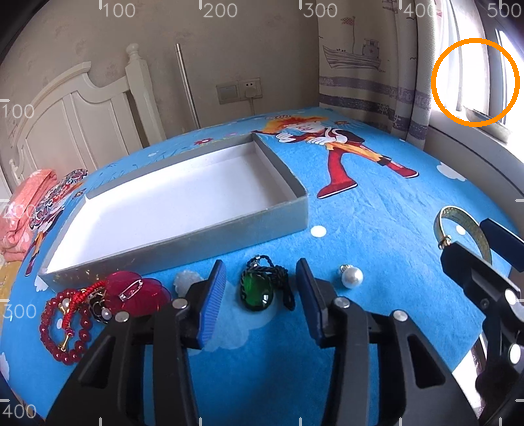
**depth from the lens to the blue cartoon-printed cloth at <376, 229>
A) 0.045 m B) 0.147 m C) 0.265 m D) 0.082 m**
B

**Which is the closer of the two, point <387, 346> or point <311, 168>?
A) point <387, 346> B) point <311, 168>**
A

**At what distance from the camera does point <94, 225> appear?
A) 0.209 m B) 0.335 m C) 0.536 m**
A

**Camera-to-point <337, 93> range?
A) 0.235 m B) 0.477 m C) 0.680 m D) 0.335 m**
B

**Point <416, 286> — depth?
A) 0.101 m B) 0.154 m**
A

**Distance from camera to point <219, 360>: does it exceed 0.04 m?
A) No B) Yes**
B

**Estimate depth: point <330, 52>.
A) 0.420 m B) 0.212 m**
A

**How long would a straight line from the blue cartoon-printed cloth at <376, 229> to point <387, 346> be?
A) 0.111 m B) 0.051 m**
A

